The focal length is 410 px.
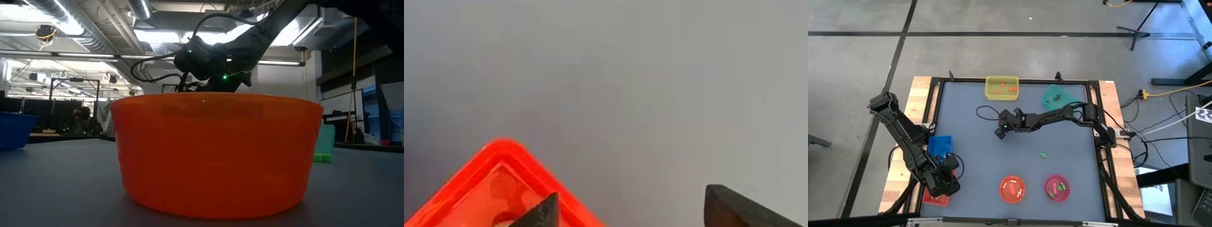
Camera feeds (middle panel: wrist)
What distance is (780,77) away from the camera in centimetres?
23.5

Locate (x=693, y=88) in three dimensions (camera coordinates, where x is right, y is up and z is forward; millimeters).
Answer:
(46, 13, 221)

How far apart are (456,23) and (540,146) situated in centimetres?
7.0

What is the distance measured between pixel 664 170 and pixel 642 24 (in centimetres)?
7.8

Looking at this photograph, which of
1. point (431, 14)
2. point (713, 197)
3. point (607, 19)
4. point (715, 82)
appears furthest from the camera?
point (715, 82)

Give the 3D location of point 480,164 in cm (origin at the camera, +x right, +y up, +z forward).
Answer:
(-4.3, -1.7, 13.5)

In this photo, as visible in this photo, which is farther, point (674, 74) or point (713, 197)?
point (674, 74)

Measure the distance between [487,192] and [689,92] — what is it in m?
0.117

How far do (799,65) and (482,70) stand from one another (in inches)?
6.90

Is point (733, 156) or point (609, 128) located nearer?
point (609, 128)

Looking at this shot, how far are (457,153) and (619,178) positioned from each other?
84mm

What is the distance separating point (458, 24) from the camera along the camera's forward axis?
7.27 inches

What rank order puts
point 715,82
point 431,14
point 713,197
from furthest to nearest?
point 715,82, point 431,14, point 713,197

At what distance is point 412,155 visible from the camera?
18.6cm

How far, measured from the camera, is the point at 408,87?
18.2 cm

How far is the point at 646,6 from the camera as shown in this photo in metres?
0.208

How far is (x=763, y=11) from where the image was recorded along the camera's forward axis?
0.744ft

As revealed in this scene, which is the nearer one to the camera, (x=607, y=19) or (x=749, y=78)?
(x=607, y=19)

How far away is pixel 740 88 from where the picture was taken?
0.229m

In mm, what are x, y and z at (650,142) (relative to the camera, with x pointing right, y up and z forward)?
(23, -16, 218)

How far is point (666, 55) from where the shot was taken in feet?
0.703

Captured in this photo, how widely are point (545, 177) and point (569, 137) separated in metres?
0.060

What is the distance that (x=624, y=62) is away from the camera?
0.208 metres
